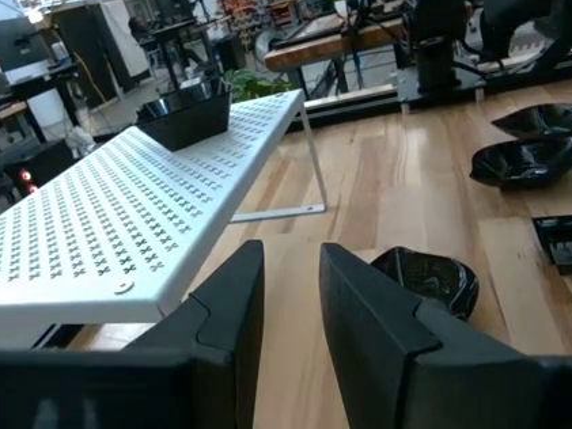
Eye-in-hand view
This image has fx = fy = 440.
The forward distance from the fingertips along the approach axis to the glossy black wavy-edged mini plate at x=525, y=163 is 31.0 centimeters.
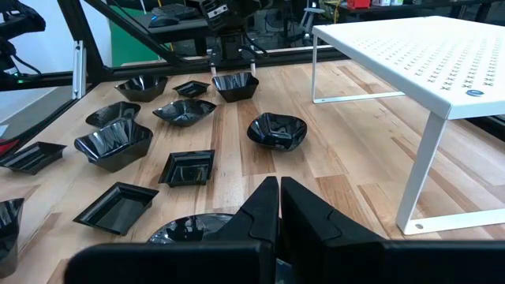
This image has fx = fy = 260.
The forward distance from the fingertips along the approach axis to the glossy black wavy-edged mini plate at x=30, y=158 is 24.3 centimeters.
